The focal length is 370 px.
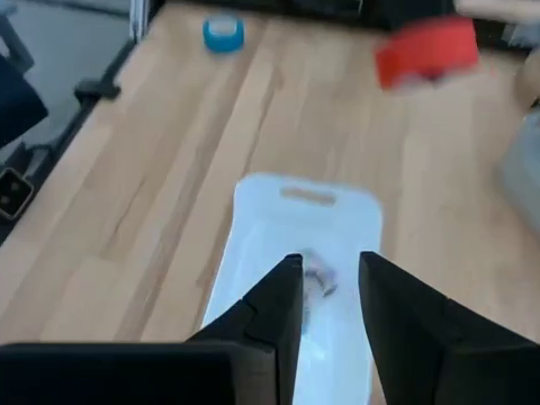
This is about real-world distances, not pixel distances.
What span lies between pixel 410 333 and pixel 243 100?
1.587 feet

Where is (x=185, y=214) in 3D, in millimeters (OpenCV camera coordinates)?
(-97, 14, 423)

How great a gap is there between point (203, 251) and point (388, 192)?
8.93 inches

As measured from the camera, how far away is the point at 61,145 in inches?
18.87

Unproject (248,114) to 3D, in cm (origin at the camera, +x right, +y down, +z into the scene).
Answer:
(-2.9, -12.1, 50.2)

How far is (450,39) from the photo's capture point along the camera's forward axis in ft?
0.652

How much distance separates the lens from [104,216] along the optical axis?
1.393 ft

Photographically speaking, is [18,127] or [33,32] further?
[33,32]

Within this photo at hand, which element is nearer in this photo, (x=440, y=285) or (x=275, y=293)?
(x=275, y=293)

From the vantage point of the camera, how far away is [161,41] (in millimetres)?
591

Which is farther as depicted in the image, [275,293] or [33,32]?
[33,32]

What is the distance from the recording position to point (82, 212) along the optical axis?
42.9 cm

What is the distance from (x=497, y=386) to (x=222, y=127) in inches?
18.64

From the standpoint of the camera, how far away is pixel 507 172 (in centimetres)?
41.5

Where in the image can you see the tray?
[259,214]

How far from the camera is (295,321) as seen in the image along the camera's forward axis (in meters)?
0.078

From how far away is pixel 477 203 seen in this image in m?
0.420

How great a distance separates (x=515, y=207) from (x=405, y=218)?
138mm
